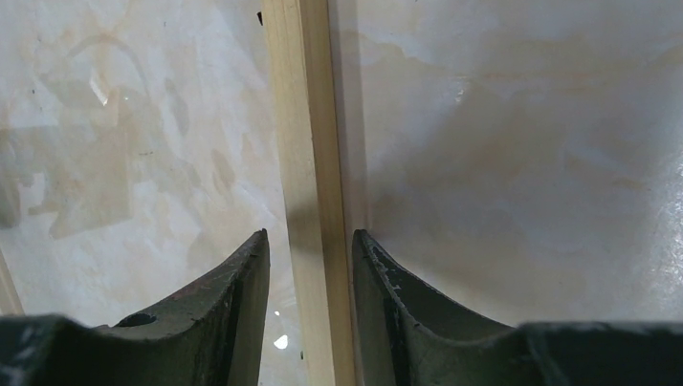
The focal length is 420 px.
### which is nearer, point x=156, y=178 or point x=299, y=215
point x=299, y=215

### which is nearer, point x=109, y=298 or point x=348, y=146
point x=348, y=146

### Find out if point x=500, y=278 is farther than 7 inches from the camera
Write 1 for yes and 0 for no.
0

### point x=536, y=304 further than 3.8 inches from cam
Write 1 for yes and 0 for no.
1

### Estimate the camera's range to point x=561, y=237. (Unit: inches) Just the number.
4.7

